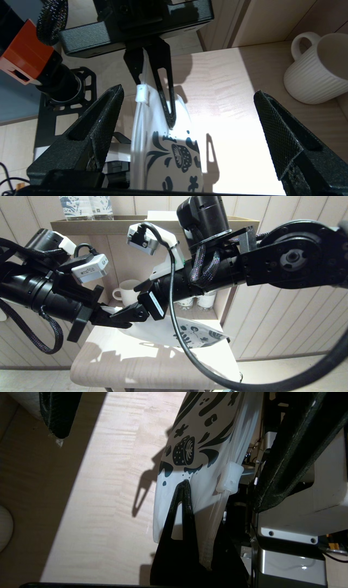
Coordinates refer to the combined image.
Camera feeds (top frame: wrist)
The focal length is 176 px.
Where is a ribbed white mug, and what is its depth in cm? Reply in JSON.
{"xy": [318, 73], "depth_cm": 27.4}
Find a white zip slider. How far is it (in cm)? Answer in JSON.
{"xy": [142, 93], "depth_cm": 12.4}
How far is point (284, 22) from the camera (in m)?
0.343
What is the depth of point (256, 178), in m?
0.289
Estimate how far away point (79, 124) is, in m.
0.080
